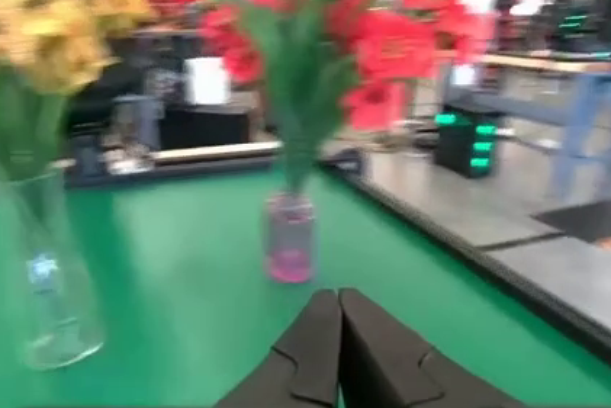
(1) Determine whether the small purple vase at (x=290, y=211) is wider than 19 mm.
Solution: Yes.
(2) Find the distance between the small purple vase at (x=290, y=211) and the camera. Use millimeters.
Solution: Close to 427 mm.
